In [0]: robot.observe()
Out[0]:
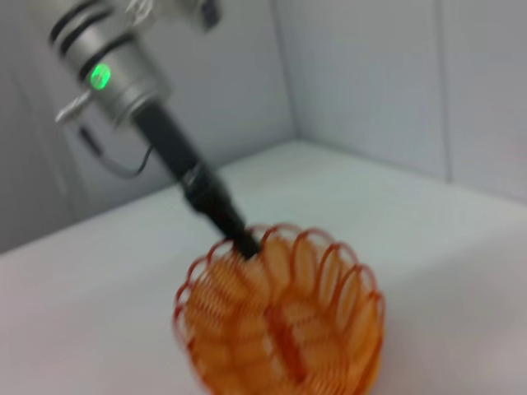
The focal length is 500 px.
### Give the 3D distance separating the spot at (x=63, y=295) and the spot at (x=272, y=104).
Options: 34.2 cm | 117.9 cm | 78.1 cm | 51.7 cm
51.7 cm

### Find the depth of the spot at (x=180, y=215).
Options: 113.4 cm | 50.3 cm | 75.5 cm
75.5 cm

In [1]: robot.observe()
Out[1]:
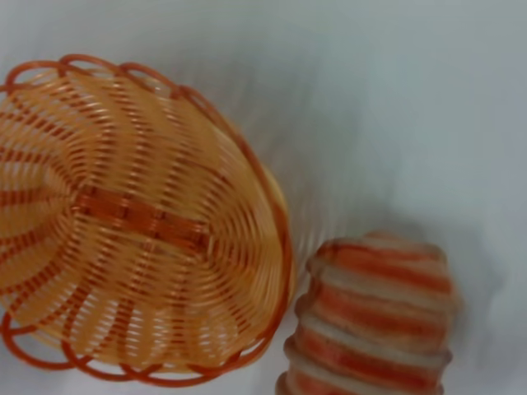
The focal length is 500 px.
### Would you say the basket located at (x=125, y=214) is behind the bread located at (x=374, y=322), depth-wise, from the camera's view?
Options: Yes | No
Yes

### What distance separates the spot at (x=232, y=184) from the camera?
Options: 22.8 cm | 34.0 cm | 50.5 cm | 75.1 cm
22.8 cm

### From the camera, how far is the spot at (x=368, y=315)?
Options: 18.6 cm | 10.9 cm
18.6 cm

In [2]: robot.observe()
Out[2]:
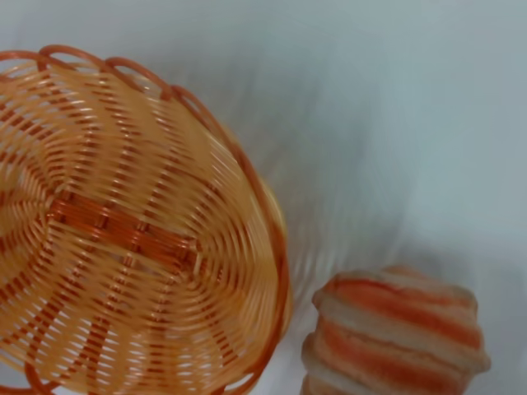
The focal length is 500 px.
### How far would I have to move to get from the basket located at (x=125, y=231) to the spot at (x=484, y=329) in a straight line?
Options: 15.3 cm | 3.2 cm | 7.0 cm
15.3 cm

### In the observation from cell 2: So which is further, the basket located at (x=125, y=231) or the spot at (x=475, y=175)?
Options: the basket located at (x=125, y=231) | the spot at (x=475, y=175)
the basket located at (x=125, y=231)

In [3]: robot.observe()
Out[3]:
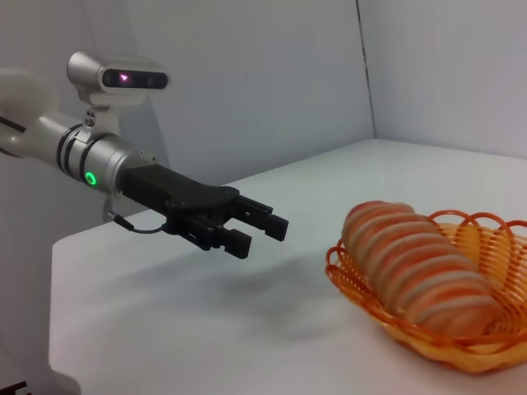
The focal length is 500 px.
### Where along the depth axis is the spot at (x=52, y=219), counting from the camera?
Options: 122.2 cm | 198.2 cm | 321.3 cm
122.2 cm

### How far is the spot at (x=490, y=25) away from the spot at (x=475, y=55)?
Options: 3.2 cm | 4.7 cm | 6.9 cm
4.7 cm

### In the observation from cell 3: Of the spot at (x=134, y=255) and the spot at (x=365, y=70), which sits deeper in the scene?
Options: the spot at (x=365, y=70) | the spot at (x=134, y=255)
the spot at (x=365, y=70)

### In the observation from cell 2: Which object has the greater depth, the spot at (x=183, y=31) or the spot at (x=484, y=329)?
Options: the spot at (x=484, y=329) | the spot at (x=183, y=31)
the spot at (x=183, y=31)

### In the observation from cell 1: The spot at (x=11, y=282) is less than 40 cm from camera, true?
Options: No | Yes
Yes

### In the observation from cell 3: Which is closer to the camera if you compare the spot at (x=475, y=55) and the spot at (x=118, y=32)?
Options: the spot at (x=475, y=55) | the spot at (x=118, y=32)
the spot at (x=475, y=55)

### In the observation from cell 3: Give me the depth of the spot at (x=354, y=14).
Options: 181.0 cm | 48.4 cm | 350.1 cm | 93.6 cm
93.6 cm

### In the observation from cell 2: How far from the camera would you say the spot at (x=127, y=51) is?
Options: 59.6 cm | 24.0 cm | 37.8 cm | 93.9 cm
24.0 cm

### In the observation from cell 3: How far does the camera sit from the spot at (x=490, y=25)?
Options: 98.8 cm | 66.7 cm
66.7 cm

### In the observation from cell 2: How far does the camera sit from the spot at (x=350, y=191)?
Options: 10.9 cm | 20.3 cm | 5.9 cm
20.3 cm

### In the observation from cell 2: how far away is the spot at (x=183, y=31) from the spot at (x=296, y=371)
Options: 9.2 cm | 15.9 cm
15.9 cm

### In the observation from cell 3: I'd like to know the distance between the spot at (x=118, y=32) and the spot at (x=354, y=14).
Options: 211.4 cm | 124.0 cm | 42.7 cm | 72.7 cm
42.7 cm

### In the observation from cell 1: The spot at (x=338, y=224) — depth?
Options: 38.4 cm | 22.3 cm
22.3 cm

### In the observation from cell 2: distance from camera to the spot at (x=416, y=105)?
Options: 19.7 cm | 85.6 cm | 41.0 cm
19.7 cm

